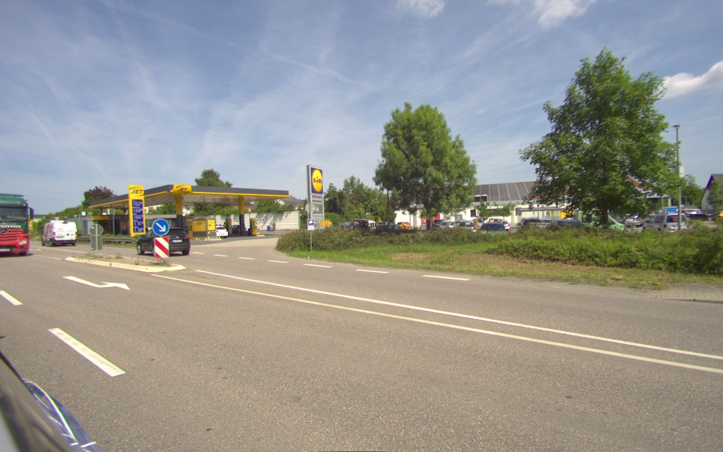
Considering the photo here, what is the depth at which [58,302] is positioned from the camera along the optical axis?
316 inches

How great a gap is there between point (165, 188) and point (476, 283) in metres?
38.7

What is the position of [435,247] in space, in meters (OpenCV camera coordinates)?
(4.05, 1.10, 19.02)

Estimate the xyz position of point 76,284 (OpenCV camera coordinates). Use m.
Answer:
(-7.99, 1.67, 10.74)

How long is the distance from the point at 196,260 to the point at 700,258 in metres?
20.5

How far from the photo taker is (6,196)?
24664 millimetres

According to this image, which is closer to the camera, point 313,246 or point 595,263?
point 595,263

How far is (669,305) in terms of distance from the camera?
6714 millimetres

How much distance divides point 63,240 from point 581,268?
4450 cm

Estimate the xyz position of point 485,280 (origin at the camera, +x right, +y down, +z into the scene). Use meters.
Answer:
(3.56, 1.48, 10.32)

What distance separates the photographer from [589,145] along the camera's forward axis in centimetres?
1801

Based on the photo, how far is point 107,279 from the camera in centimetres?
1184

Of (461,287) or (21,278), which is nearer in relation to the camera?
(461,287)

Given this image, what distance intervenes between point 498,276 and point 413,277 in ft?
8.07

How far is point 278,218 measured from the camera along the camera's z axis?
66605 millimetres

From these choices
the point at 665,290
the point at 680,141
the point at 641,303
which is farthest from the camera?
the point at 680,141

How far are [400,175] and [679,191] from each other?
1233 cm

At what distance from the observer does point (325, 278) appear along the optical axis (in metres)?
11.2

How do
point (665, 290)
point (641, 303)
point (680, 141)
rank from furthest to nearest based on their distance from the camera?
point (680, 141), point (665, 290), point (641, 303)

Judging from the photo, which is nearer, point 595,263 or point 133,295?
point 133,295

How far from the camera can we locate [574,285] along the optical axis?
9.04 meters

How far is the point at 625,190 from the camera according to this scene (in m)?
17.3

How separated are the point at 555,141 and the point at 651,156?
4162 millimetres
